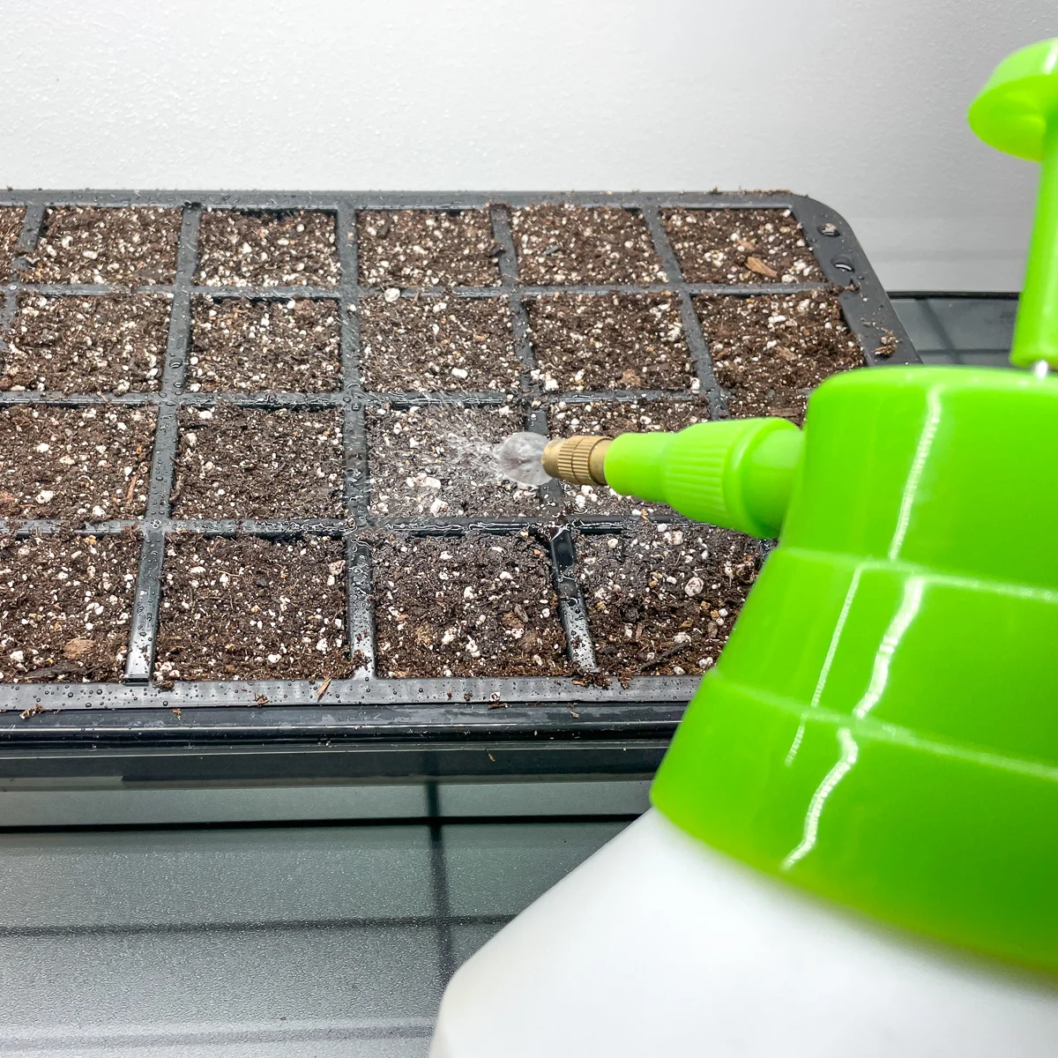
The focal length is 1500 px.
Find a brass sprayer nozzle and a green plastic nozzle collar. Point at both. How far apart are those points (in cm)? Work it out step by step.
Brass sprayer nozzle: pixel (577, 459), depth ≈ 42.5 cm
Green plastic nozzle collar: pixel (713, 472), depth ≈ 31.9 cm
Gap across the image ≈ 2.7 cm
Depth gap = 42.5 - 31.9 = 10.6 cm
Total distance = √(gap across the image² + depth gap²) = √(2.7² + 10.6²) = 10.9 cm
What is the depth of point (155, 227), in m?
0.606
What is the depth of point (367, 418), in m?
0.552
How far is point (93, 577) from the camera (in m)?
0.500
